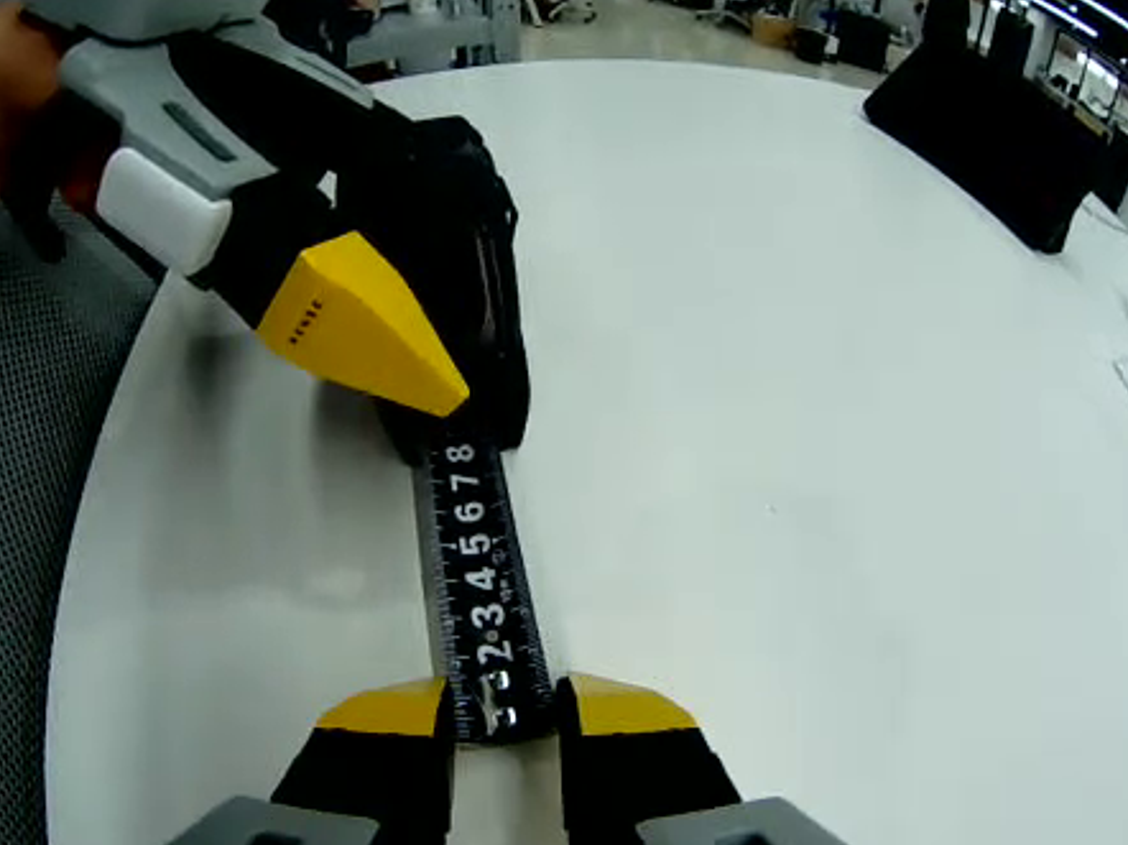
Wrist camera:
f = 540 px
Query: Before I pick it up, is the tape measure wider than 4 centimetres?
Result: No
Query: In this picture, how far from the camera is the tape measure? Roughly is fine.
Result: 12 centimetres
